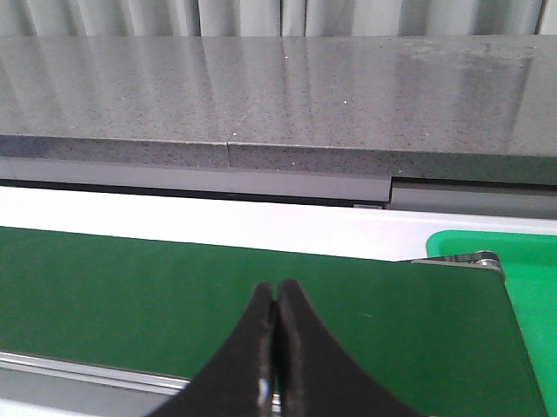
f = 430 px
Along the camera's viewing axis, point (201,198) is 0.650 m out.
Of point (172,349) and point (216,133), the more distant from the viewpoint is point (216,133).
In camera coordinates, point (422,350) has a depth of 0.320 m.
The distance of point (201,198) from point (370,284) is about 0.343 m.
From where the picture was taken, point (370,284) is about 0.379 m away.
The distance between the lens and point (380,249) is 0.528 m.
